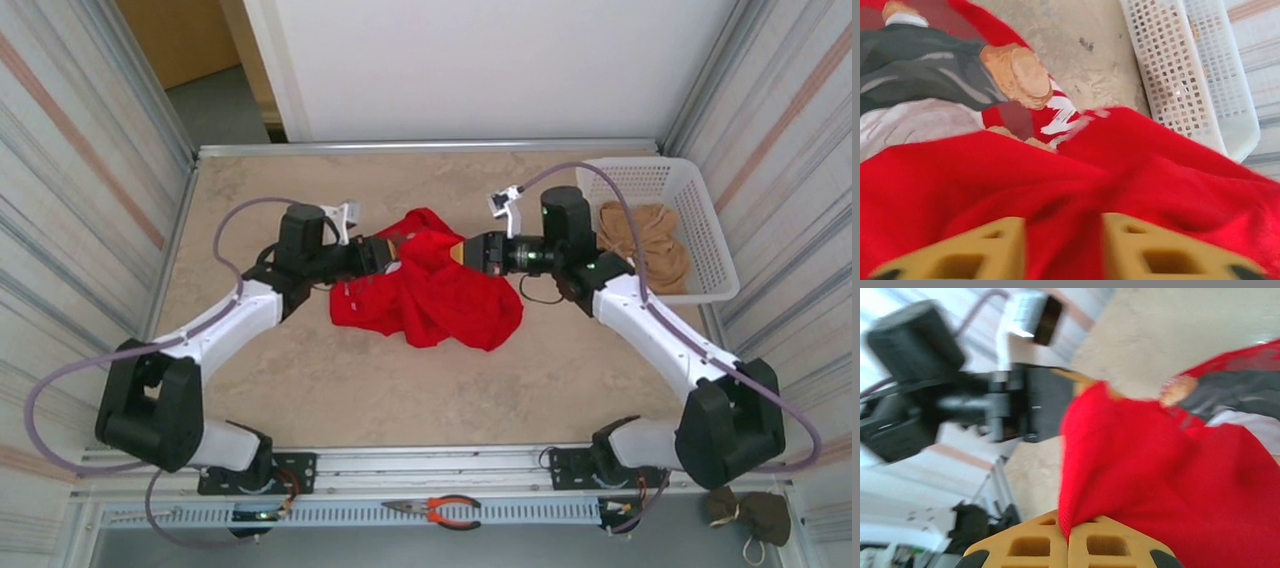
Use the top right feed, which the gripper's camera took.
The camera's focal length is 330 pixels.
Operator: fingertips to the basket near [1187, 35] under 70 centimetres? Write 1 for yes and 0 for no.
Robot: 1
